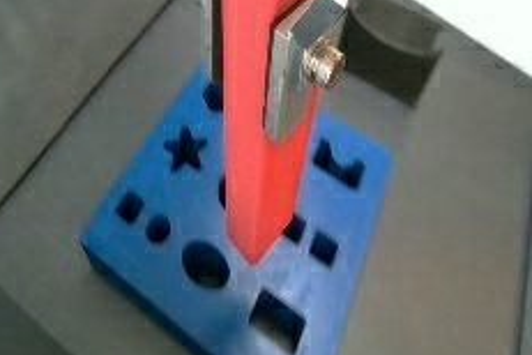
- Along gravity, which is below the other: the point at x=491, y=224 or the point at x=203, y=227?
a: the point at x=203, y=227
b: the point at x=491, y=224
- b
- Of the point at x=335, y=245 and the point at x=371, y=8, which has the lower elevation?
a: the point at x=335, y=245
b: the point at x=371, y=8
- b
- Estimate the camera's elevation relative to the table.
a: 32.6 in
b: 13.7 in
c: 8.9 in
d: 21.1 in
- b
